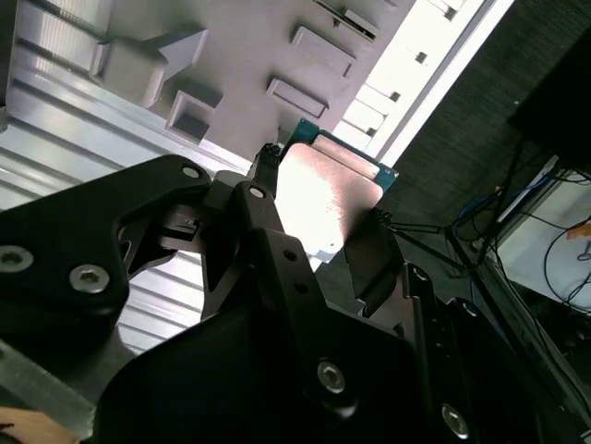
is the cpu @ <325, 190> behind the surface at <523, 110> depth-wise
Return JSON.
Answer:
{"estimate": false}
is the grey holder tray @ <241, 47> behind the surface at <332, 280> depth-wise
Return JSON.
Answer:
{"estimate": false}
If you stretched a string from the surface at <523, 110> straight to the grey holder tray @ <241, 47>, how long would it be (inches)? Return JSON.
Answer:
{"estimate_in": 45.6}
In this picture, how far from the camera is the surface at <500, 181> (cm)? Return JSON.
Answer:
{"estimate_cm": 131.1}
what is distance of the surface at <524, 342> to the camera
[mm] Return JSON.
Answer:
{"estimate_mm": 1043}
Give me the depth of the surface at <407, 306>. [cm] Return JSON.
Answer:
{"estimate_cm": 9.9}
